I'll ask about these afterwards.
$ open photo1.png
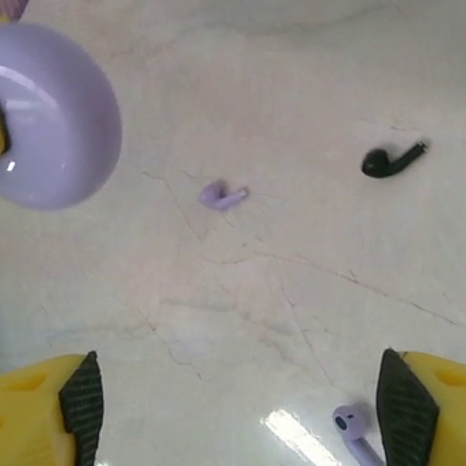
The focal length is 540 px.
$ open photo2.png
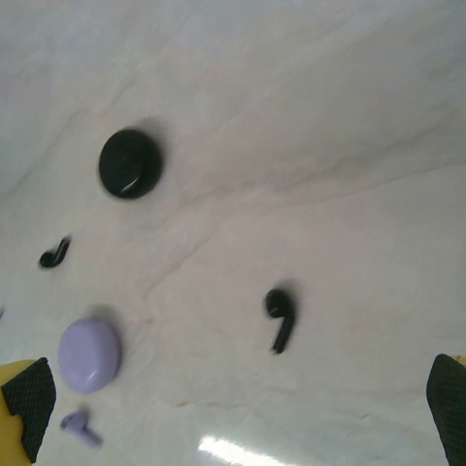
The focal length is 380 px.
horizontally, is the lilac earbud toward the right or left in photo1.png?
right
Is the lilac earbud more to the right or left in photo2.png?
left
